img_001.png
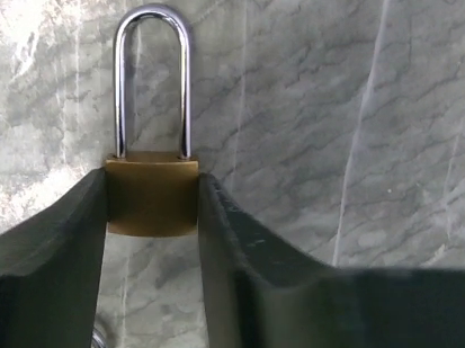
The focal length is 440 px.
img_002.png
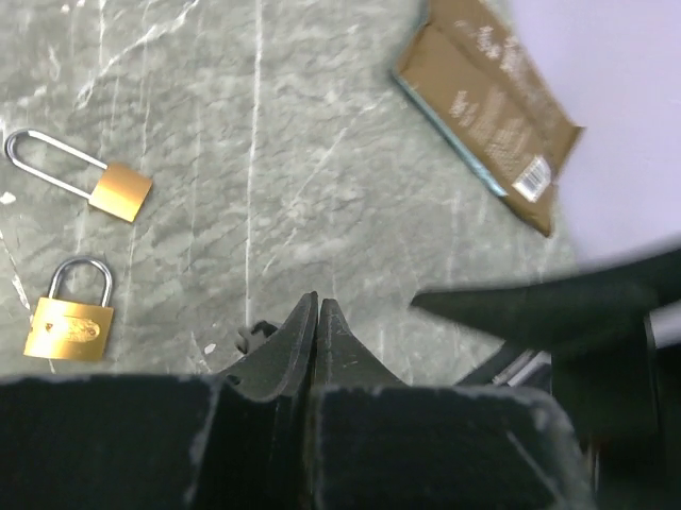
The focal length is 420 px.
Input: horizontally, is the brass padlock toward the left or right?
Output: Left.
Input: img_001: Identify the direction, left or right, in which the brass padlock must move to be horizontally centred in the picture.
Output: Right.
